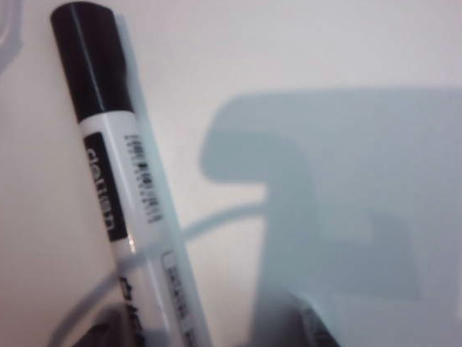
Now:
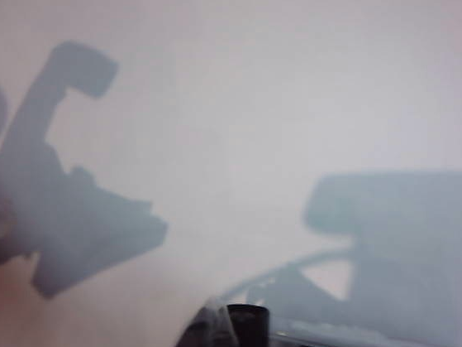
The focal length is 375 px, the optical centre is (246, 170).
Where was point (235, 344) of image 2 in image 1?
on the gripper
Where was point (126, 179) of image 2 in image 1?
out of view
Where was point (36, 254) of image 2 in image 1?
out of view
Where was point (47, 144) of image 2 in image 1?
out of view
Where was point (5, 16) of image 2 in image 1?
out of view
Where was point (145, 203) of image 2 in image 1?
out of view
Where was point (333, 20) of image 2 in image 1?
out of view
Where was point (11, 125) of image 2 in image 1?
out of view
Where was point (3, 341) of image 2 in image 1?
out of view
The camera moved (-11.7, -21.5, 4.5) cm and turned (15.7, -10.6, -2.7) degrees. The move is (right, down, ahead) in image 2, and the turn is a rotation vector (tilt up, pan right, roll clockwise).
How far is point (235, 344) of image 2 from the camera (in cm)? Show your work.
In image 1: it moves with the camera, so can't triangulate
Estimated depth ≈ 8.2 cm
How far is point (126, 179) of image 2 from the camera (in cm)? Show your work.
In image 1: out of view, so can't triangulate
Estimated depth ≈ 20.0 cm
